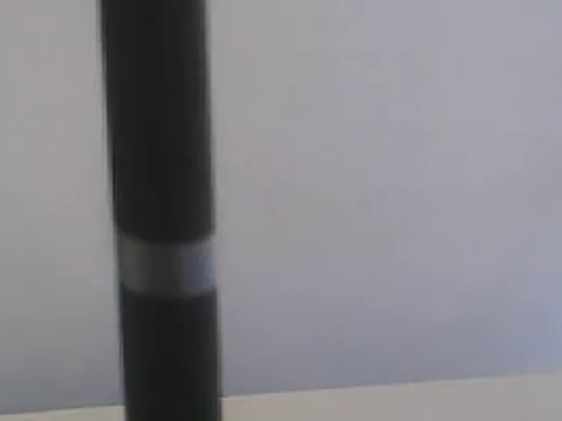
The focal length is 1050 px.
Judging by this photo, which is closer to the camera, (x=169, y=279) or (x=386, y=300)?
(x=169, y=279)

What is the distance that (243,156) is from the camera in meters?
0.64

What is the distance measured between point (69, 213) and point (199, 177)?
57.6cm

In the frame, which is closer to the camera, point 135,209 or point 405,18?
point 135,209

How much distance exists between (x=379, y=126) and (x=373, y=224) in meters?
0.07

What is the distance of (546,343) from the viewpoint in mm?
715

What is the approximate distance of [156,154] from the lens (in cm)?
9.2

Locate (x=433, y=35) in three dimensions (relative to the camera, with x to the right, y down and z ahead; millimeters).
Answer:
(84, -98, 614)

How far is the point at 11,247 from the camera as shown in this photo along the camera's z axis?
2.185 feet

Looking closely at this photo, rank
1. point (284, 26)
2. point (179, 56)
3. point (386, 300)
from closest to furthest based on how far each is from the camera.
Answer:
1. point (179, 56)
2. point (284, 26)
3. point (386, 300)

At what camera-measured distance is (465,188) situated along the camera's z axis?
0.66m

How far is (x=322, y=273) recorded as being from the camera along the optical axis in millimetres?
683

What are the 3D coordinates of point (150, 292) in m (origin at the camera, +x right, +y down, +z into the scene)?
(-0.012, 0.008, 0.096)

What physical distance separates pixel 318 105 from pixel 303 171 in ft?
0.14

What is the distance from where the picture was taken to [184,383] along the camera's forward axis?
98 mm

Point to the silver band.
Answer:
(169, 266)

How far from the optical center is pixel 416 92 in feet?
2.07

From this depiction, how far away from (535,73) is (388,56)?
8.4 cm
